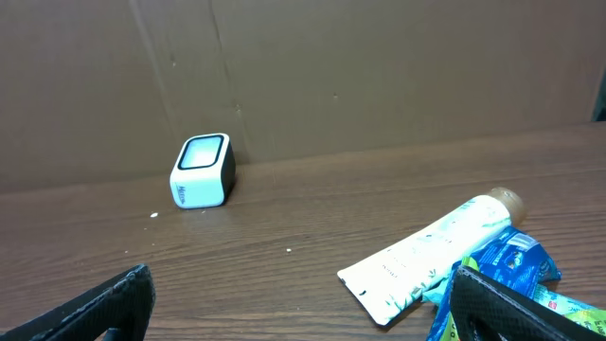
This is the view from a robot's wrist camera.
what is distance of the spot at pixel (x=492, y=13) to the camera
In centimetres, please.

49.9 cm.

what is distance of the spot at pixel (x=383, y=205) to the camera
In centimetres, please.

44.2 cm.

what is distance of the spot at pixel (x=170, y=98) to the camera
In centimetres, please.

61.0 cm.

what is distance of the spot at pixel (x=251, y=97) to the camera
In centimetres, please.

59.6 cm.

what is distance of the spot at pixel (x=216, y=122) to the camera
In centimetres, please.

62.5 cm.

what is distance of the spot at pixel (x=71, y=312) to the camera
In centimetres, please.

6.4 cm.

